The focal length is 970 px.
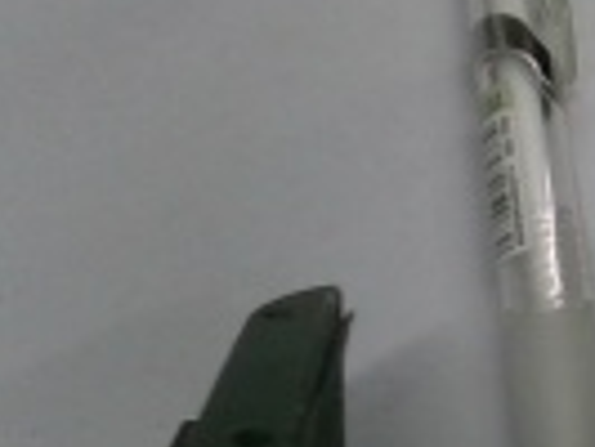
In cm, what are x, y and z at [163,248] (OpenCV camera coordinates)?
(-1.7, 0.4, 13.2)

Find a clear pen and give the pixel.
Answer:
(534, 221)

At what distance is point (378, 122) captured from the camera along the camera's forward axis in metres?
0.14

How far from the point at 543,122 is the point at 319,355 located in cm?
5.8

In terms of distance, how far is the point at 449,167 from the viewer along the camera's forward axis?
0.14 meters

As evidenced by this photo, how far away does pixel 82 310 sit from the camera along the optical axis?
0.13 metres

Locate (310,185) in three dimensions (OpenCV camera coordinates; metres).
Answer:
(0.002, -0.005, 0.135)

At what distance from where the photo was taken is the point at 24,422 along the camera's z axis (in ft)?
0.41

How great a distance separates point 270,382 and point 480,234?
2.30 inches

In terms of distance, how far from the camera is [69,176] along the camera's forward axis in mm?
138

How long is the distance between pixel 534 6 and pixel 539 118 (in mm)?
18

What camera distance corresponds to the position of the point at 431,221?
0.13 meters

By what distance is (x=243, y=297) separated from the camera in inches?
5.07

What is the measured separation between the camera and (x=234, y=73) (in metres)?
0.14

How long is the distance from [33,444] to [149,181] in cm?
3.8
